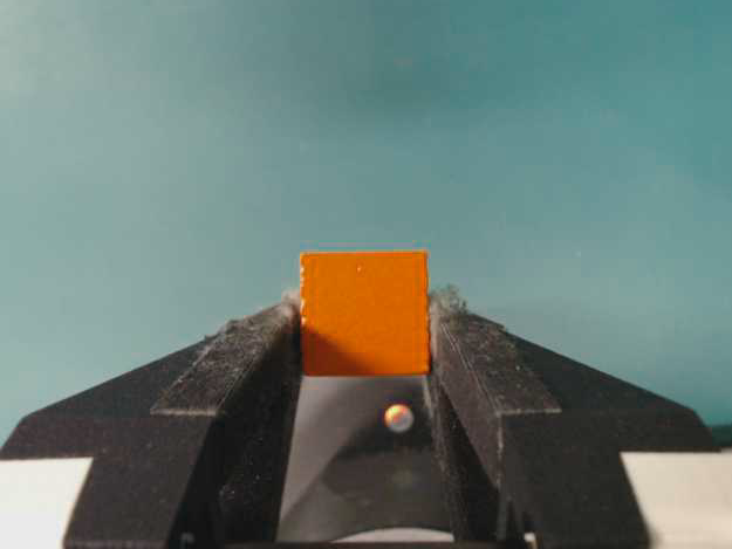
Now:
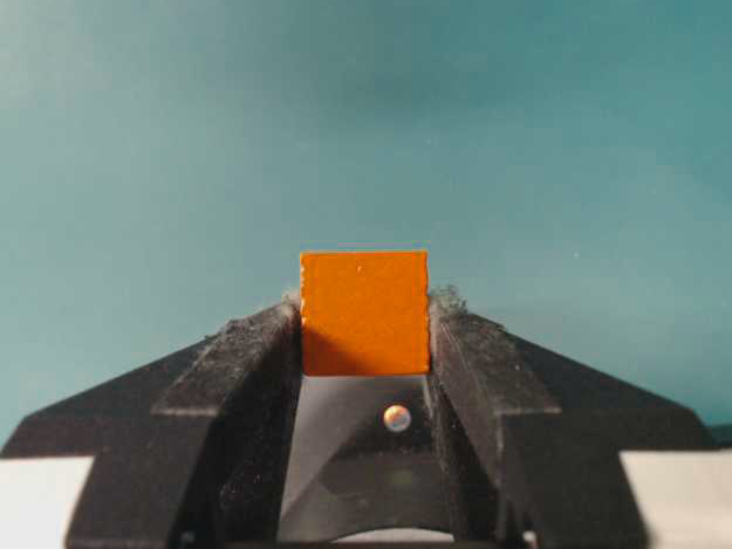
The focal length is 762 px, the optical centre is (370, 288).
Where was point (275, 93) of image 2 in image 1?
[276, 92]
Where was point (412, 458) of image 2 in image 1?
[413, 458]
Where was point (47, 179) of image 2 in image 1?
[46, 179]
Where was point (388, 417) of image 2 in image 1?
[389, 417]
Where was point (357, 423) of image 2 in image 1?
[358, 423]
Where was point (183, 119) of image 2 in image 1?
[183, 119]
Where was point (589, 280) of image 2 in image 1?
[590, 280]
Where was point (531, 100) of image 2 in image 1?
[531, 100]
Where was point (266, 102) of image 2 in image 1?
[266, 101]
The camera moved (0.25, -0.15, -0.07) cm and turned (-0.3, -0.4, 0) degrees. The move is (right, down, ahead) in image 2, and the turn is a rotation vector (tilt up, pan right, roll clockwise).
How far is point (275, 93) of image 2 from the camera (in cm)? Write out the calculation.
In image 1: (276, 92)
Lens distortion: small
Corrected for the turn = (276, 92) rotated by (0.3, 0.4, 0) degrees = (281, 88)
Disparity in x = 281 - 275 = 6 px, too small to triangulate
Depth: about 32.2 cm
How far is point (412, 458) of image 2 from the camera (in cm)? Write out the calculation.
In image 1: (413, 458)
Lens distortion: small
Corrected for the turn = (413, 458) rotated by (0.3, 0.4, 0) degrees = (418, 454)
Disparity in x = 418 - 412 = 6 px, too small to triangulate
Depth: about 30.6 cm
